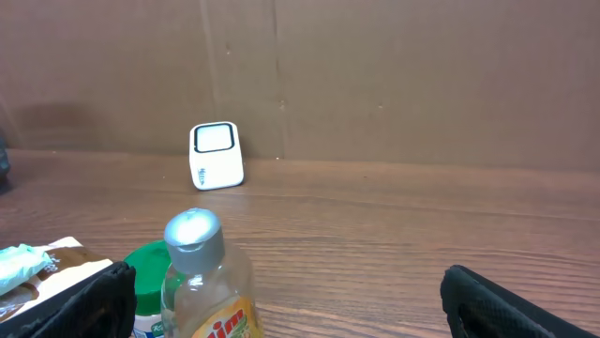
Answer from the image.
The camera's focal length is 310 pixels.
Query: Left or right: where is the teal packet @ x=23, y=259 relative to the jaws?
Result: left
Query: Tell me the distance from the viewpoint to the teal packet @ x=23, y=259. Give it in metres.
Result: 0.312
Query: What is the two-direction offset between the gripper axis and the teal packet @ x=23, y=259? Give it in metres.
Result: left by 0.285 and down by 0.145
